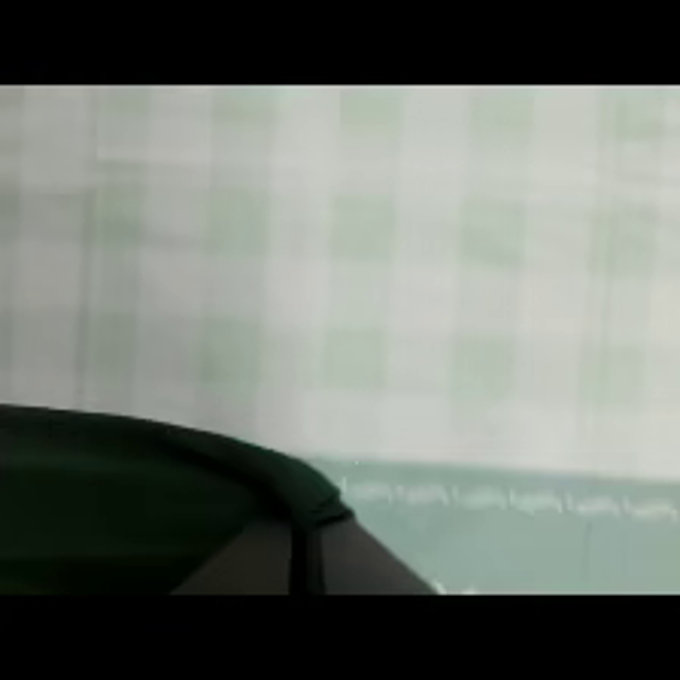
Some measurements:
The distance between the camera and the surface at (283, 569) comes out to 15 cm.
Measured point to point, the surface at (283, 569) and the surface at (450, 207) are 35 cm apart.
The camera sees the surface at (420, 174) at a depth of 45 cm.
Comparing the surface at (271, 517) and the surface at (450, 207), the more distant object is the surface at (450, 207).
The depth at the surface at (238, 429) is 46 cm.
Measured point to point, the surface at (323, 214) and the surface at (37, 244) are 19 cm apart.
